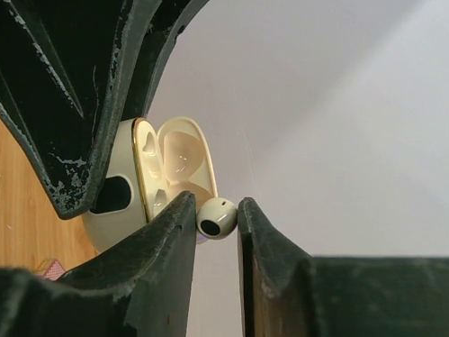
The charging case at (162, 167) is located 2.7 cm from the end effector's fingertips.
The TCP must translate sideways to align with the white earbud at (217, 214), by 0.1 cm right.
